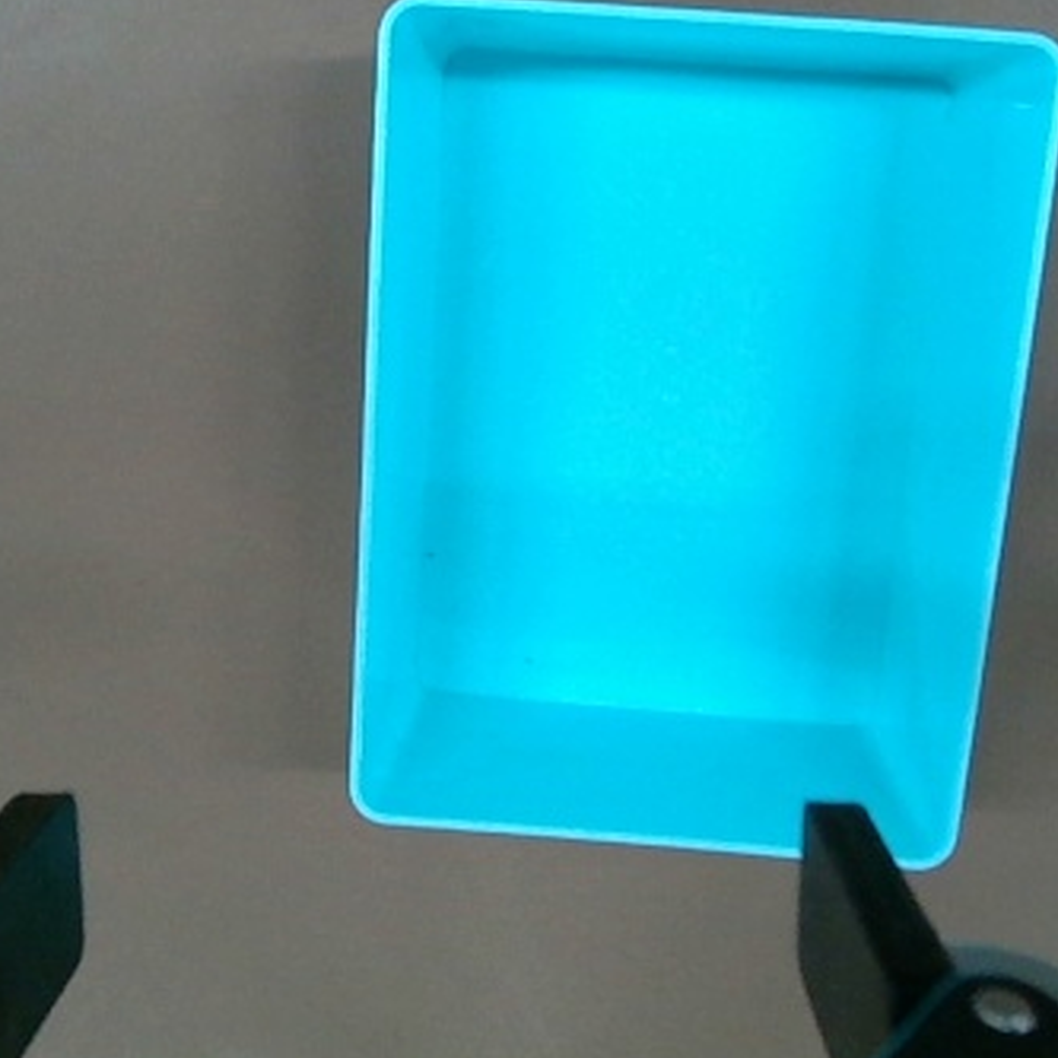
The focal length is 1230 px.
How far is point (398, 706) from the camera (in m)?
0.53
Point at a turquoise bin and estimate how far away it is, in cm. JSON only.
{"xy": [414, 408], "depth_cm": 52.6}
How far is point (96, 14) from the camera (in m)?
0.54
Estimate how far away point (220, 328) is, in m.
0.56
